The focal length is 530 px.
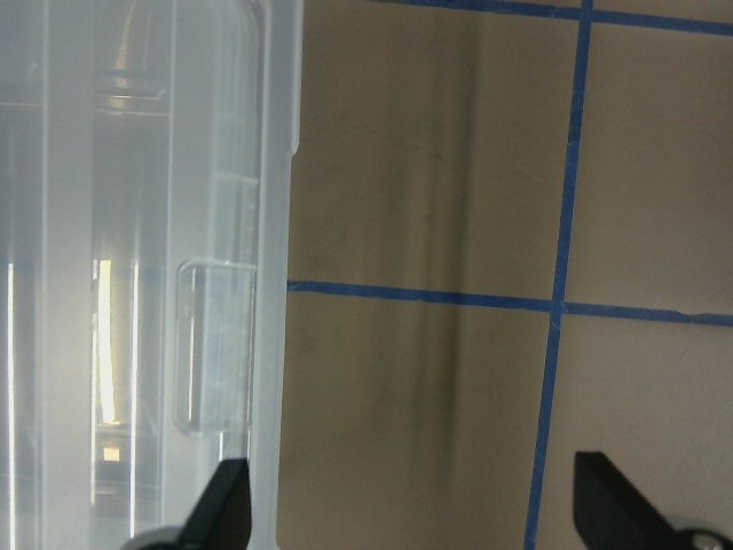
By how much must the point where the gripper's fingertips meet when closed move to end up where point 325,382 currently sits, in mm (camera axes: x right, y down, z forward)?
(-48, 32, 288)

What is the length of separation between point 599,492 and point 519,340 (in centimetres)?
32.7

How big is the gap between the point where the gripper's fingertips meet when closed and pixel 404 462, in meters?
0.31

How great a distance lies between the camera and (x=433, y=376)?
1.473ft

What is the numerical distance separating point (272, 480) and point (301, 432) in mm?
164

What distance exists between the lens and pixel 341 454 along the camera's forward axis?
1.486 ft

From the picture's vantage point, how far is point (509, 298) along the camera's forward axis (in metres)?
0.45

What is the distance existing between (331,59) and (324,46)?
0.037 feet

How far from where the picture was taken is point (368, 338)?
44.6cm

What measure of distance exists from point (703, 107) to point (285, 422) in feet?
1.42

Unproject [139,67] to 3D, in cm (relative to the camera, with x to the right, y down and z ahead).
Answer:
(-18.3, -16.6, 42.5)

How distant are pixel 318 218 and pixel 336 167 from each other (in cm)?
4.3

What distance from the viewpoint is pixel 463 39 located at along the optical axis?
428 mm

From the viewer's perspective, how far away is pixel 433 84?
1.412 feet

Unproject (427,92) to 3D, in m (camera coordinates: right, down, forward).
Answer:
(0.048, -0.148, 0.431)

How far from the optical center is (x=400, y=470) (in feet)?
1.49

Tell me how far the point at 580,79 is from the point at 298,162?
23.8 centimetres

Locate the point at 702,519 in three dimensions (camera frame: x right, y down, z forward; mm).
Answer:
(292, 214, 463)

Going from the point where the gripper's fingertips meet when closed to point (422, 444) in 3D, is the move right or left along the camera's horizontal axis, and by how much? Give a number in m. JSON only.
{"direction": "right", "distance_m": 0.033}

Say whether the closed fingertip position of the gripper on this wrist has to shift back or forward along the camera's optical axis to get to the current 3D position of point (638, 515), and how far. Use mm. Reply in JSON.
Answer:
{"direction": "back", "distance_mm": 48}

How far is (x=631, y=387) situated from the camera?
17.80 inches

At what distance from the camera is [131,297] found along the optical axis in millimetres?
439
